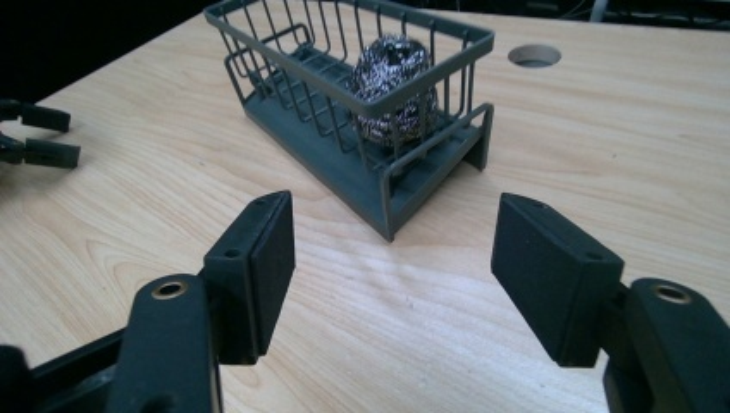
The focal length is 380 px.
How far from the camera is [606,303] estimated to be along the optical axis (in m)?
0.071

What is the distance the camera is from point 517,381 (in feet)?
0.588

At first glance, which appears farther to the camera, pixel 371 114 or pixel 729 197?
pixel 729 197

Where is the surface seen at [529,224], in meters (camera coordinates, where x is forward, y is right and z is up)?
(0.086, 0.038, -0.004)

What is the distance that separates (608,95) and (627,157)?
0.080 m

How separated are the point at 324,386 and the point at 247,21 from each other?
55.8 centimetres

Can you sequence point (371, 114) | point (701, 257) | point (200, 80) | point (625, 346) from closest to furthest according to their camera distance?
point (625, 346), point (371, 114), point (701, 257), point (200, 80)

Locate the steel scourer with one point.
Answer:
(391, 86)

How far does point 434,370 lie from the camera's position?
0.188 meters

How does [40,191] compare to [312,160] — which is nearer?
[312,160]

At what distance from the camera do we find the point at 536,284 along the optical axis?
0.084 m

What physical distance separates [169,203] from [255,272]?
10.82 inches

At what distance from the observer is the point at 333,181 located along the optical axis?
27.3 centimetres

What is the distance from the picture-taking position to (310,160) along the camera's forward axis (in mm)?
291

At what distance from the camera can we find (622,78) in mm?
325

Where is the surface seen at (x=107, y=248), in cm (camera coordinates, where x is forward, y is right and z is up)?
(28.5, -19.7, -3.3)

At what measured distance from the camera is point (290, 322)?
0.716 ft

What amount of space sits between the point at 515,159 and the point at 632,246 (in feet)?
0.314
